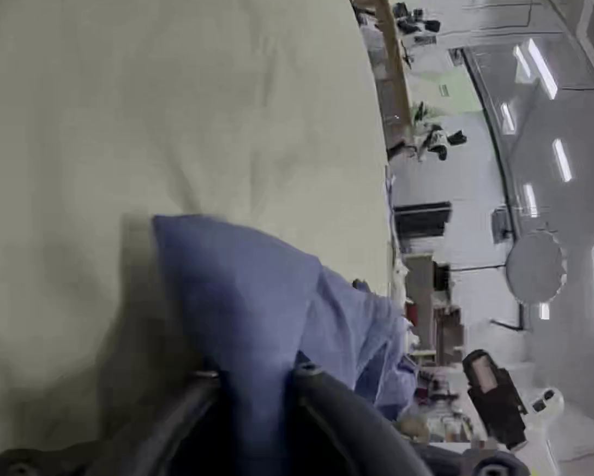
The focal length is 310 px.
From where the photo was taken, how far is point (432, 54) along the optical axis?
19.185 feet

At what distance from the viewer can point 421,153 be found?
4.003 m

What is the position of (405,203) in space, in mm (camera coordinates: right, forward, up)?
(1770, 4895, 530)

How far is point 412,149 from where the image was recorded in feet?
13.516

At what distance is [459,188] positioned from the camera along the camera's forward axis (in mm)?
4692

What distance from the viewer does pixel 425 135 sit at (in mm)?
3847

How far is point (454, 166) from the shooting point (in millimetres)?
4587

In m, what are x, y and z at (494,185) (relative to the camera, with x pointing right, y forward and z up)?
(3.496, 4.770, 0.831)

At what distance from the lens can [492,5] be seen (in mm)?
4473

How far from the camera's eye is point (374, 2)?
1.283 meters

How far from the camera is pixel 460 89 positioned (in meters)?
4.594

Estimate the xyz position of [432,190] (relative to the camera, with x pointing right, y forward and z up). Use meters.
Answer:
(2.202, 4.712, 0.719)
